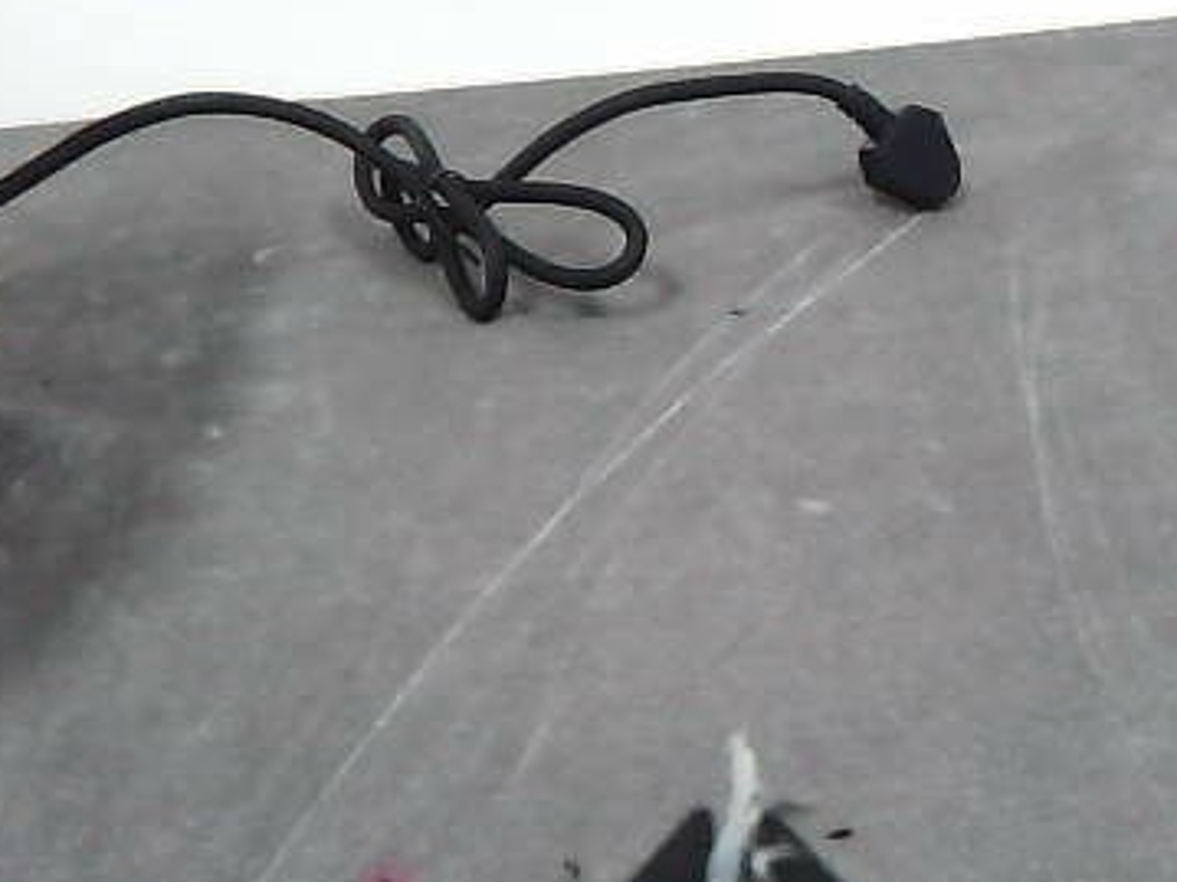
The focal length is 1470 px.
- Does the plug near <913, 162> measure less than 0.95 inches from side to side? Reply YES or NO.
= NO
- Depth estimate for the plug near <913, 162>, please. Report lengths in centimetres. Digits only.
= 52.9
